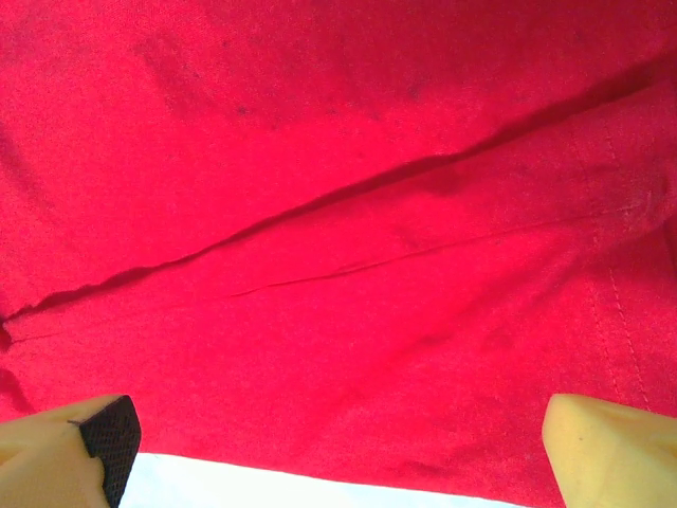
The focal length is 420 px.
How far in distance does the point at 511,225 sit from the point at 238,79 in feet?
0.343

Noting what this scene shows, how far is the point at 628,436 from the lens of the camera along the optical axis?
70 mm

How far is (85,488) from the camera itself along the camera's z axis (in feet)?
0.253

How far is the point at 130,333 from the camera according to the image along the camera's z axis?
230mm

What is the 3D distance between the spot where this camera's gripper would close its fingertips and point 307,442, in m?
0.119

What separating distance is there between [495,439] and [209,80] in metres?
0.168

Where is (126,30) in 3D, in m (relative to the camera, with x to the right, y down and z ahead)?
(-0.083, -0.089, 0.161)

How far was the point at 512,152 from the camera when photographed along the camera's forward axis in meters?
0.118

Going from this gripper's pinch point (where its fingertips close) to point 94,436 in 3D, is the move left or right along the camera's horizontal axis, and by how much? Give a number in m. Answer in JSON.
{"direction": "left", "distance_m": 0.048}

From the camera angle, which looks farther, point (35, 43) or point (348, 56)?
point (35, 43)

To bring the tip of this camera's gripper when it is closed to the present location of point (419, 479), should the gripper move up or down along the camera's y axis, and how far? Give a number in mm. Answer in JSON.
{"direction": "down", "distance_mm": 59}

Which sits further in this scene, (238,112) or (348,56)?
(238,112)

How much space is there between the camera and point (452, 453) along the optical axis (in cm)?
16.2

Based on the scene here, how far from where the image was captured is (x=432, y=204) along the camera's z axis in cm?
12.7

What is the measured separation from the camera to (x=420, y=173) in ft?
0.428

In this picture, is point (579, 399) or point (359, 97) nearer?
point (579, 399)

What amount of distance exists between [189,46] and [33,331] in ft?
0.760

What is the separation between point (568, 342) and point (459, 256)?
1.67 inches

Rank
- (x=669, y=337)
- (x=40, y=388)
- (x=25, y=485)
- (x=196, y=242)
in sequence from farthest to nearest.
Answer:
(x=40, y=388)
(x=196, y=242)
(x=669, y=337)
(x=25, y=485)

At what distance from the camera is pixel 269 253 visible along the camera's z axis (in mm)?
168

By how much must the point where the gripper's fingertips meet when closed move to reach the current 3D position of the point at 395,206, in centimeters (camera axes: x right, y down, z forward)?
(1.7, -5.2, 3.9)

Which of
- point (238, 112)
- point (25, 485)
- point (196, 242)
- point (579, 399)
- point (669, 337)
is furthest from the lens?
point (196, 242)

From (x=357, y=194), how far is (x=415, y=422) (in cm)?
9.3

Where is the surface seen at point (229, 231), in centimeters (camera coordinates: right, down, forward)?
(-4.6, -1.1, 17.3)

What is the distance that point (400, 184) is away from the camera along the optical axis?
131mm

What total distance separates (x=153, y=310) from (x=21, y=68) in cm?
13.4

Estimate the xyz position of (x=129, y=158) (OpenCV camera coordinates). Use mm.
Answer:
(-92, -44, 182)
